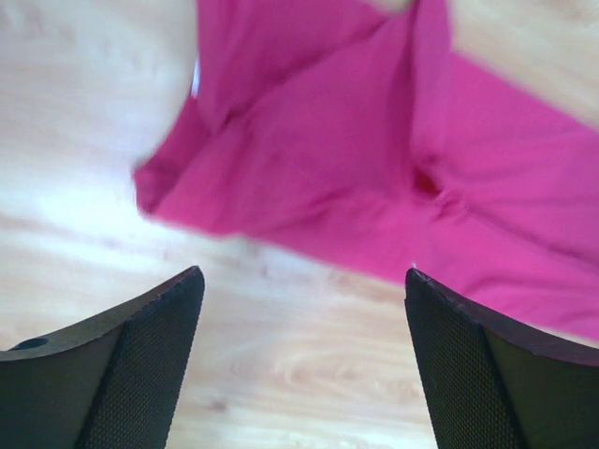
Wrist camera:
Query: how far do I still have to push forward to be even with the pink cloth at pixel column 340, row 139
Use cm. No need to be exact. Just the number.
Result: 14
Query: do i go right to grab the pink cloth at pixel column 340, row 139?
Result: yes
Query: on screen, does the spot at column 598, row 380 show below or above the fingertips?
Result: below
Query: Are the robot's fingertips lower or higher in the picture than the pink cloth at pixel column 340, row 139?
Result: lower
